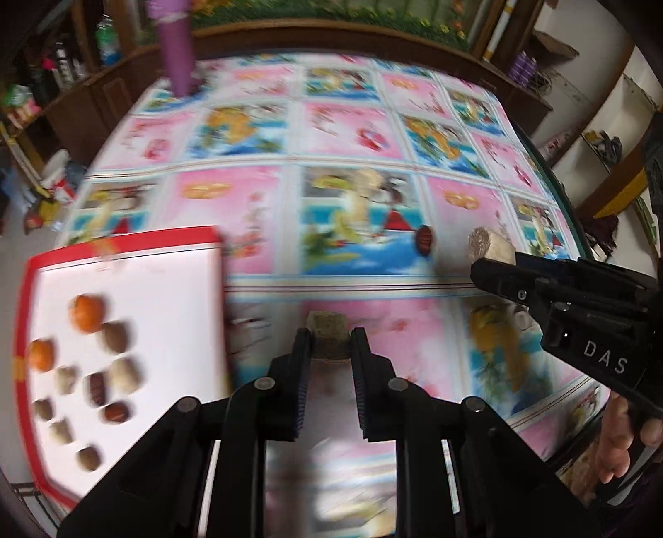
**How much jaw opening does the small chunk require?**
approximately 1.7 cm

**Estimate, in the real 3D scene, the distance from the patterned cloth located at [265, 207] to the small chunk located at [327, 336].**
approximately 15.9 cm

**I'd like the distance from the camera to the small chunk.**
approximately 11.2 cm

